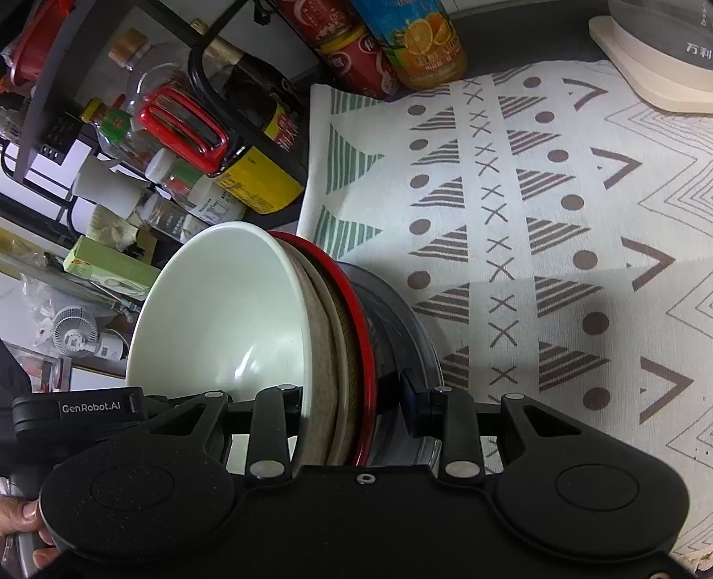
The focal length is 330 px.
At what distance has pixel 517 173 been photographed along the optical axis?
0.229 m

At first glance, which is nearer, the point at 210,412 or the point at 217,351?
the point at 210,412

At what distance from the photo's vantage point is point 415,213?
264mm

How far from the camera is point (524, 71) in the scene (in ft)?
0.802

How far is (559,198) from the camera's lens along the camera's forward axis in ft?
0.676

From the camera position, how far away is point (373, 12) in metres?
0.218

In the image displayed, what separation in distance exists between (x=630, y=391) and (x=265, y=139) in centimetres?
30.9

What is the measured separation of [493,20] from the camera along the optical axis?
0.259 metres

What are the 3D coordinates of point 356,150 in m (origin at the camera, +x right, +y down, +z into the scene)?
(-0.008, -0.142, 0.313)

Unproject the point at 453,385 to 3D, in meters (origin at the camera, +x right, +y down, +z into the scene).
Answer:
(0.057, 0.060, 0.204)

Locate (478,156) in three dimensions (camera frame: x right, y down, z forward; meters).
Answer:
(0.095, -0.114, 0.250)

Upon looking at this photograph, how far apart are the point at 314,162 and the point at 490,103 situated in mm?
175

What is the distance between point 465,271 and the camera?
22.6cm

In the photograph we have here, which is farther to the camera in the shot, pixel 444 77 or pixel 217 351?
pixel 444 77

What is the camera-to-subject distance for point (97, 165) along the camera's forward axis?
29.9 cm

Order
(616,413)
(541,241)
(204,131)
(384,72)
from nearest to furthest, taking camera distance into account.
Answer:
1. (616,413)
2. (541,241)
3. (204,131)
4. (384,72)

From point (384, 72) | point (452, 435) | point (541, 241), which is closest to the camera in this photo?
point (452, 435)

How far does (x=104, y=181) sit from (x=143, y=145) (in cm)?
8.3

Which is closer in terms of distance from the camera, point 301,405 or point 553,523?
point 553,523

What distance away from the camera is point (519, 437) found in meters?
0.066

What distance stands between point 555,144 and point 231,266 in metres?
0.254

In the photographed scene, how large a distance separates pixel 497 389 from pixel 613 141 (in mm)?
216

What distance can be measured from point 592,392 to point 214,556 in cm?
20.4
